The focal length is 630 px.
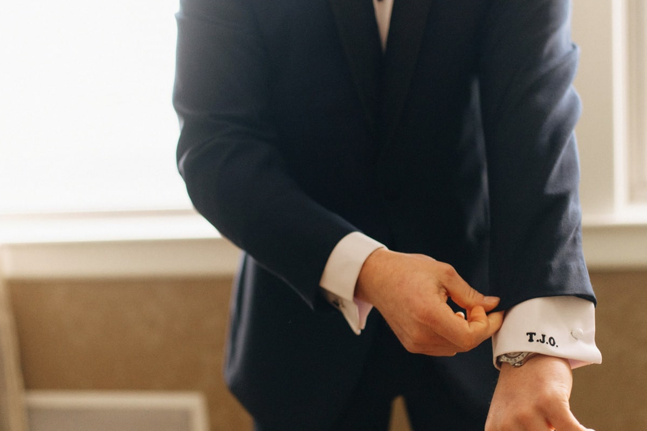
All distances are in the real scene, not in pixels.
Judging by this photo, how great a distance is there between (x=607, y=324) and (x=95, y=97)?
1432 millimetres

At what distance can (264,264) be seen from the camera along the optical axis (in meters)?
0.75

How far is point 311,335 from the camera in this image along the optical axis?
888 mm

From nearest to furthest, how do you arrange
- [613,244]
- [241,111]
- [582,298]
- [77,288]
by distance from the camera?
[582,298]
[241,111]
[613,244]
[77,288]

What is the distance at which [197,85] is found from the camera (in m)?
0.79

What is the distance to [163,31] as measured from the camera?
172 cm

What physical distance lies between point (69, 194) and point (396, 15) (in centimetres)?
133

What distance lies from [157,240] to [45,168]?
51cm

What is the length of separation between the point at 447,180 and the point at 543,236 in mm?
201

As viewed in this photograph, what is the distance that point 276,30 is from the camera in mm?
809

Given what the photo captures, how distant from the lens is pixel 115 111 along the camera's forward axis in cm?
177

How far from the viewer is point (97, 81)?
1.77 metres

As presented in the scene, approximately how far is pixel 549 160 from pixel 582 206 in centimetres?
73

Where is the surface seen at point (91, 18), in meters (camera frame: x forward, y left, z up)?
(1.75, 0.62, 0.53)

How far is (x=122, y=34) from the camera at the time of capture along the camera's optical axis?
1.74 meters

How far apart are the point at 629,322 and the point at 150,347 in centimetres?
114

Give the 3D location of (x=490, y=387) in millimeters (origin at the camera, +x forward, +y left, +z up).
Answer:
(830, -222, -229)

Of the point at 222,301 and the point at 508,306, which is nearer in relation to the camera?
the point at 508,306

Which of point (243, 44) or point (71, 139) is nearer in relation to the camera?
point (243, 44)

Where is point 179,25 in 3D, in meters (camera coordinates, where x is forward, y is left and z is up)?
(0.83, 0.18, 0.24)

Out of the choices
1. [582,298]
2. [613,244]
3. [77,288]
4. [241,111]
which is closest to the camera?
[582,298]

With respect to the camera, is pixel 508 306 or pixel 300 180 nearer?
pixel 508 306

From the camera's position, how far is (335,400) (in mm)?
863
